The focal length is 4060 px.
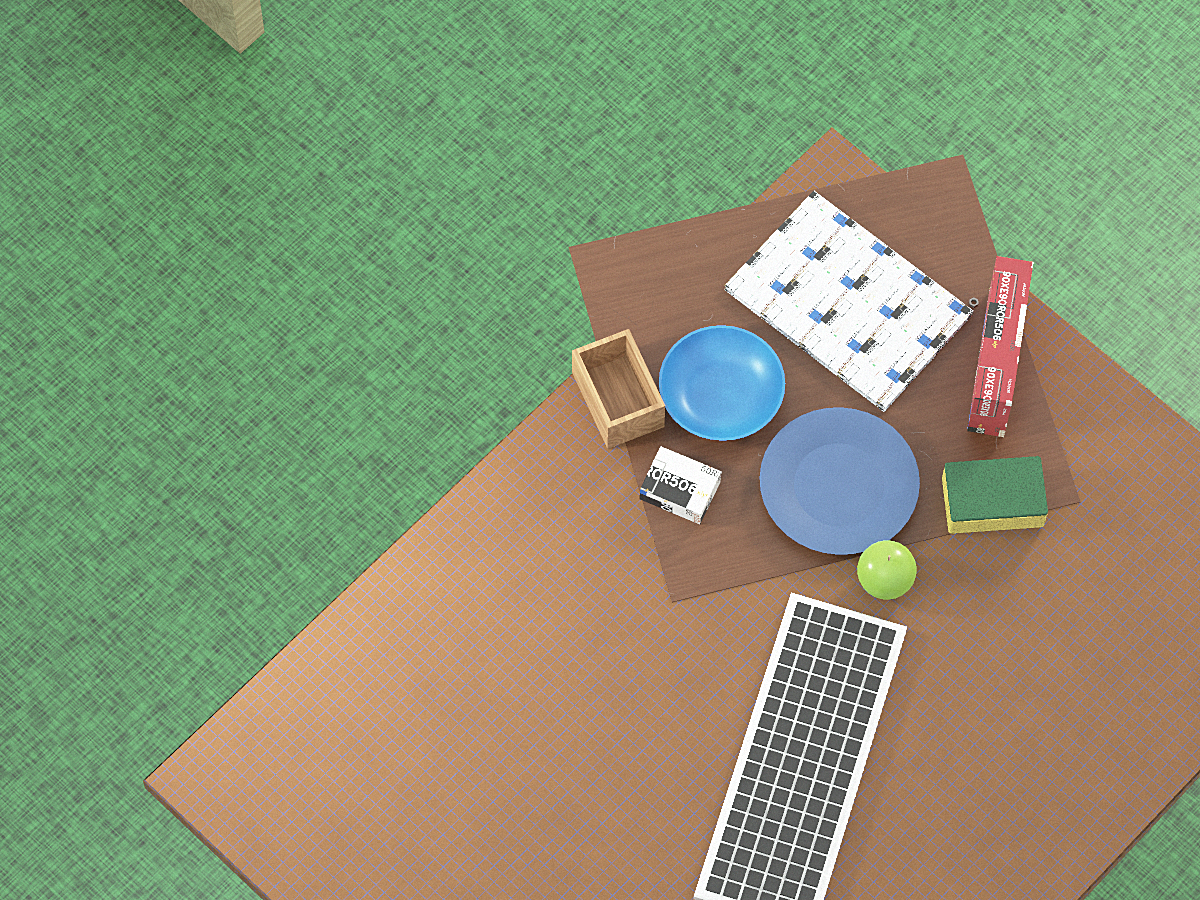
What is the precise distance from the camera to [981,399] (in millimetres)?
4388

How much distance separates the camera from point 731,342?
4.493 meters

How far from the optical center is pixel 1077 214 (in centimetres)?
561.3

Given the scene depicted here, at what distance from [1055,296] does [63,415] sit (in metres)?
1.360

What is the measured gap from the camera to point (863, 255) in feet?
14.910

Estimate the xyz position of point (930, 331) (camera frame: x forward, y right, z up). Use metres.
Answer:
(4.507, 0.367, 0.131)

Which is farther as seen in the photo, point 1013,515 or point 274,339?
point 274,339

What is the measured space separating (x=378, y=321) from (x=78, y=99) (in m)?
0.547

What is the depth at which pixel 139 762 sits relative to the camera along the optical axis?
5.287 meters

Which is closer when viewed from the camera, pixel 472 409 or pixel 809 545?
pixel 809 545

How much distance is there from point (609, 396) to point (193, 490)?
1.114m

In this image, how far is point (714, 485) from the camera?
4411 millimetres

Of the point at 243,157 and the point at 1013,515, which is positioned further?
the point at 243,157

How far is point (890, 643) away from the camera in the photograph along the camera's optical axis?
4.354 metres

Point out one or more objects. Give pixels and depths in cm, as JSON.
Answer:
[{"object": "keyboard", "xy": [802, 755], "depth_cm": 430.6}, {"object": "sponge", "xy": [994, 494], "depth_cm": 439.7}]

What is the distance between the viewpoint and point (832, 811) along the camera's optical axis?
427.8 cm

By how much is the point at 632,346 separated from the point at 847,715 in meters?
0.473

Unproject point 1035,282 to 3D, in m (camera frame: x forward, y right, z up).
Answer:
(5.571, 0.597, 0.230)
